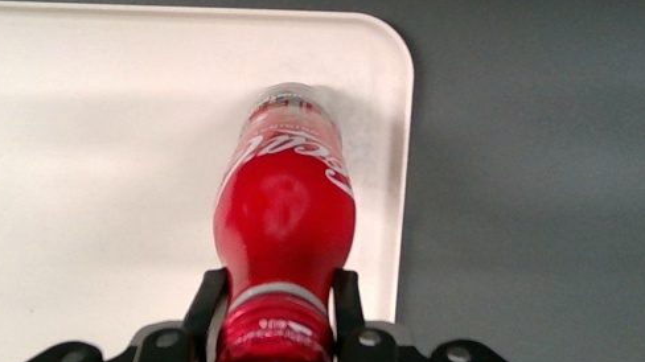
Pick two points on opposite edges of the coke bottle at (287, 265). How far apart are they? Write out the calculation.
Real span ≈ 3.6 cm
Edge pixels: (218, 255), (333, 273)
Span in pixels = √((333 − 218)² + (273 − 255)²) = 116 px
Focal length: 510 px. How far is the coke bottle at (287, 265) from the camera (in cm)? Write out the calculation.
Distance from the camera = focal length × real span ÷ span in pixels = 510 × 3.6 ÷ 116 = 15.8 cm
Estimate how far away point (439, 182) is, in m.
0.30
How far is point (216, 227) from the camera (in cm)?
16.9
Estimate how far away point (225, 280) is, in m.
0.14
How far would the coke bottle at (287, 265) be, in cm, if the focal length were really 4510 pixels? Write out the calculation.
Distance from the camera = focal length × real span ÷ span in pixels = 4510 × 3.6 ÷ 116 = 140.0 cm
